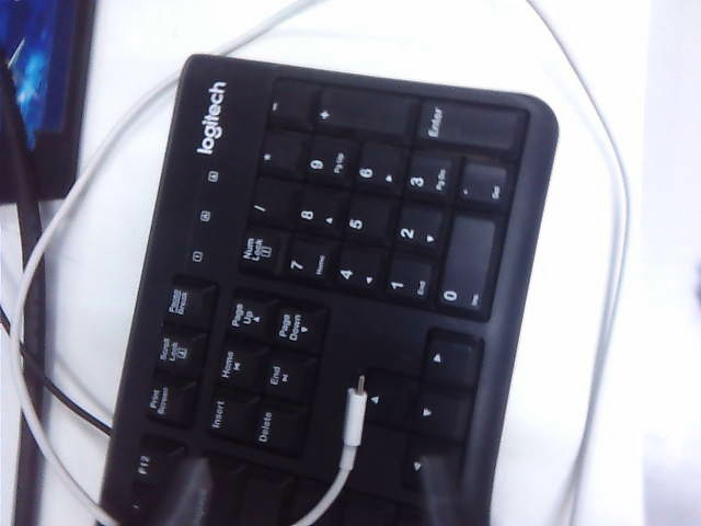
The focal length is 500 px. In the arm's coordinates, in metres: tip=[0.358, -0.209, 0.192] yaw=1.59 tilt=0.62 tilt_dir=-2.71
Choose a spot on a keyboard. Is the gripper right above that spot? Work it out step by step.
Keyboard: pixel (362, 164)
Where the gripper would land: (397, 386)
Offset right in the image ≈ -0.013 m
Offset up in the image ≈ 0.078 m
Image right, in the arm's axes = (cos(yaw), sin(yaw)) = (cos(1.59), sin(1.59)) = (-0.019, 1.000)
Image up, in the arm's axes = (-sin(yaw), cos(yaw)) = (-1.000, -0.019)
Move = offset right × image right + offset up × image up = -0.013 × (-0.019, 1.000) + 0.078 × (-1.000, -0.019) = (-0.078, -0.014) m
Goal = tip + move = (0.358, -0.209) + (-0.078, -0.014) = (0.280, -0.223) m
Distance to move = √((-0.078)² + (-0.014)²) = 0.079 m
Lined up (within 0.02 m)? 0.079 ≥ 0.02, so no
